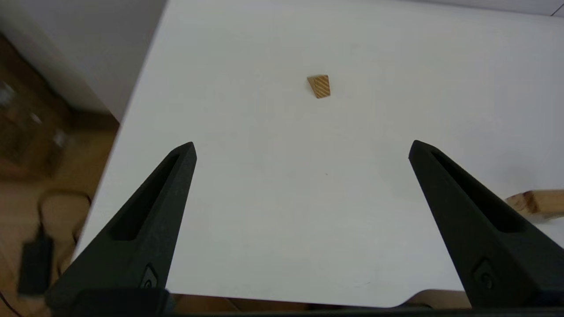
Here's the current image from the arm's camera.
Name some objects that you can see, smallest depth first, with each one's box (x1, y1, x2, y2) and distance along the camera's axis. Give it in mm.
1. wooden block: [506, 190, 564, 218]; 376 mm
2. wooden block: [307, 75, 330, 99]; 469 mm
3. black power adapter: [18, 225, 53, 296]; 1013 mm
4. brown wooden cabinet: [0, 36, 70, 179]; 1026 mm

